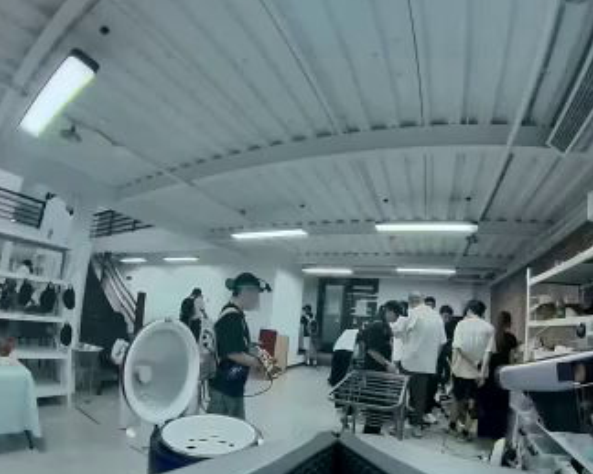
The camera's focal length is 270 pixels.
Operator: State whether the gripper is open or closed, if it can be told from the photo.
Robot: It can't be told, because no gripper fingers or jaws can be clearly made out.
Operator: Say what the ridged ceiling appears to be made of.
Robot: Corrugated metal, painted white
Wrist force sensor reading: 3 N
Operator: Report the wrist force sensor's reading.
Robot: The wrist force sensor reads 3 N.
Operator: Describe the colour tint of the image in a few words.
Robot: Cool, bluish-green tint
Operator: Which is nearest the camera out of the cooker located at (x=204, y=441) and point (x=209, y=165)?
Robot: It looks like the cooker located at (x=204, y=441) is nearer.
